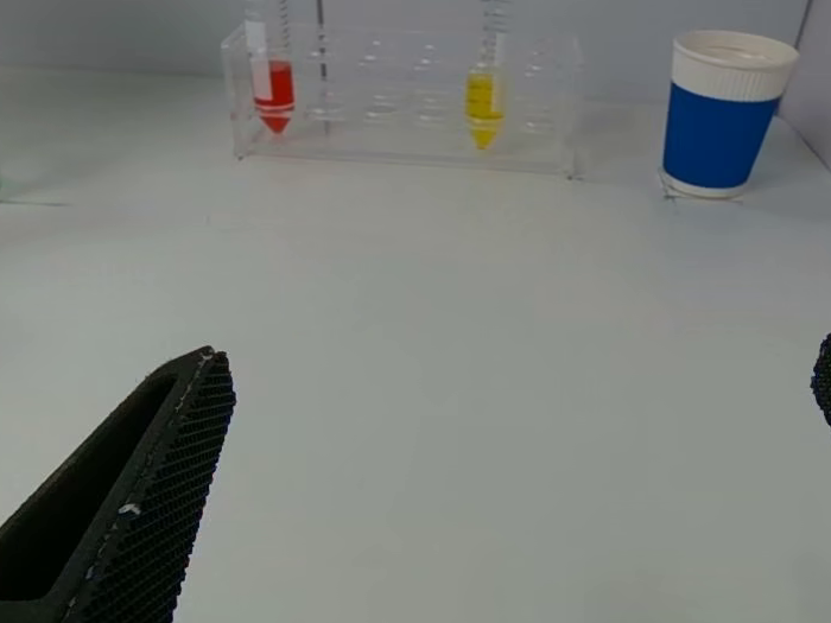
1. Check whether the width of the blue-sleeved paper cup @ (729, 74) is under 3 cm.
No
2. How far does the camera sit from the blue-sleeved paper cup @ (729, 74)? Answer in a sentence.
The camera depth at the blue-sleeved paper cup @ (729, 74) is 45.9 cm.
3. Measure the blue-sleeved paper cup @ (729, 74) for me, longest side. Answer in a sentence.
The longest side of the blue-sleeved paper cup @ (729, 74) is approximately 11.0 cm.
